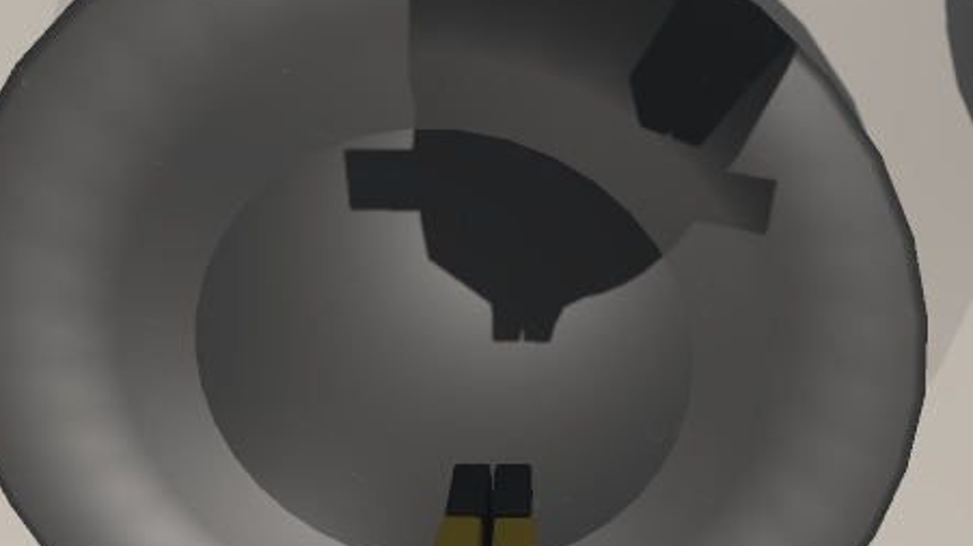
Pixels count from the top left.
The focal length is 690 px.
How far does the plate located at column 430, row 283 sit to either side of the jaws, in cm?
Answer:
2.0 centimetres left
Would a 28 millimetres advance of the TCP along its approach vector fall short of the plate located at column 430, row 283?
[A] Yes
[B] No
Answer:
A
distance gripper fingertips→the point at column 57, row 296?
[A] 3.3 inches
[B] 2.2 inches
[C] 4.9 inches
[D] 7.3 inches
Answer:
C
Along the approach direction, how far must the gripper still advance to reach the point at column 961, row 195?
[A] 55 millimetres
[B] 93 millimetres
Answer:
A
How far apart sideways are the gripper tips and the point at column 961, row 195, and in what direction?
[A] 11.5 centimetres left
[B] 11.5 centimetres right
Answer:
B
